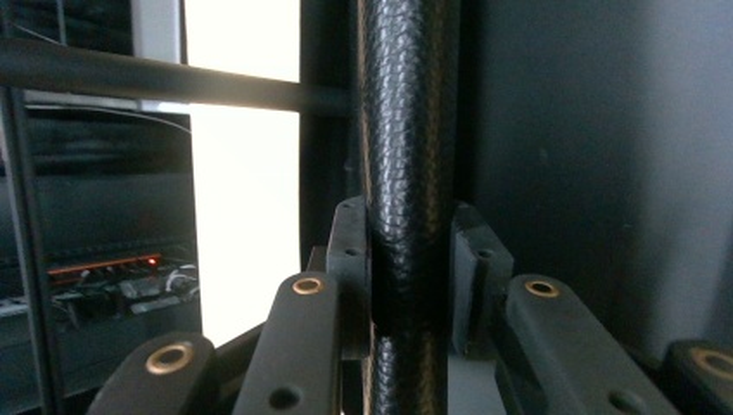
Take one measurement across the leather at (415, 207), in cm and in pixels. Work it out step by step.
Physical span ≈ 2.1 cm
Edge pixels: (369, 207), (452, 207)
Span in the image = 452 - 369 = 83 px
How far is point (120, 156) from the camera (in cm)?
141.9
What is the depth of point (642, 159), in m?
0.108
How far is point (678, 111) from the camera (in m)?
0.101
